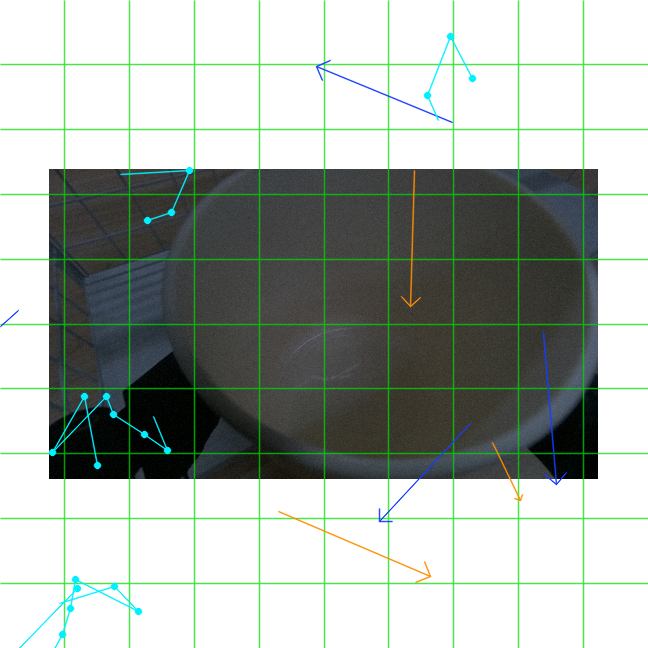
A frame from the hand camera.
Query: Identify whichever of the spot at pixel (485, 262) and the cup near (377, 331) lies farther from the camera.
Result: the cup near (377, 331)
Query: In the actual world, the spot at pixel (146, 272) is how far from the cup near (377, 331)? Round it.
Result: 16 cm
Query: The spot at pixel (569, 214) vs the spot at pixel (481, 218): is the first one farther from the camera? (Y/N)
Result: Y
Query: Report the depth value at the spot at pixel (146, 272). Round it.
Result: 19 cm
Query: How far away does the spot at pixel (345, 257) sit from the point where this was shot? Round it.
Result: 11 cm
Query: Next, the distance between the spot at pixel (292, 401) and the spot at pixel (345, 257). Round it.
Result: 6 cm
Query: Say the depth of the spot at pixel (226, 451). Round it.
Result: 14 cm
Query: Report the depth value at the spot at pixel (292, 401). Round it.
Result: 12 cm
